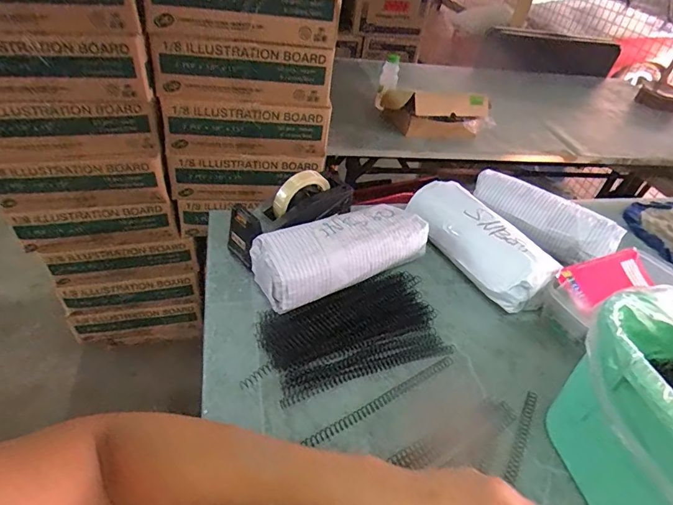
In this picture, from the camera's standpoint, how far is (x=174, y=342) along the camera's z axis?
167.1 cm

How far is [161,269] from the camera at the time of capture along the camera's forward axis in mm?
1375

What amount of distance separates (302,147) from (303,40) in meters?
0.267

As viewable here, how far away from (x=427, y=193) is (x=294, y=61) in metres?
0.539

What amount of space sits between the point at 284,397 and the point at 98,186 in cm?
100.7

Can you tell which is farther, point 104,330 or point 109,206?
point 104,330

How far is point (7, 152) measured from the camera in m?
1.164

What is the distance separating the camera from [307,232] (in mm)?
623

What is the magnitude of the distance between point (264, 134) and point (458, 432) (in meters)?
0.908

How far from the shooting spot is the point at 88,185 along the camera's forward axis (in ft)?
4.029

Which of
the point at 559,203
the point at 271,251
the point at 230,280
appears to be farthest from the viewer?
the point at 559,203

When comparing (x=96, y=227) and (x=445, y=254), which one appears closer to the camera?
(x=445, y=254)

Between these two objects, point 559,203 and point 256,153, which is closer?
point 559,203

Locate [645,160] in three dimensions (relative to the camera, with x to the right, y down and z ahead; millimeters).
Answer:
(1175, -349, 1616)

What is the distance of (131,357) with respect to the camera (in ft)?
5.504

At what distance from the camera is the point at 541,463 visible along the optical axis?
0.475 meters

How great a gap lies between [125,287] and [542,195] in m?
1.254

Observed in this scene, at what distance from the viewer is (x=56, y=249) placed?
126.7 cm

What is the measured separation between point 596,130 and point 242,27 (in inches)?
63.76

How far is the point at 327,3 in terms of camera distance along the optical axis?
3.290 feet

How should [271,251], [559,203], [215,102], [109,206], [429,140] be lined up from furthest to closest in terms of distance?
[429,140], [109,206], [215,102], [559,203], [271,251]

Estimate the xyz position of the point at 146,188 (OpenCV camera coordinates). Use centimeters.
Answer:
(-54.6, -18.4, 122.6)

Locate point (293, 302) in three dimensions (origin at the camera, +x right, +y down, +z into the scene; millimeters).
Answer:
(-59, 69, 585)
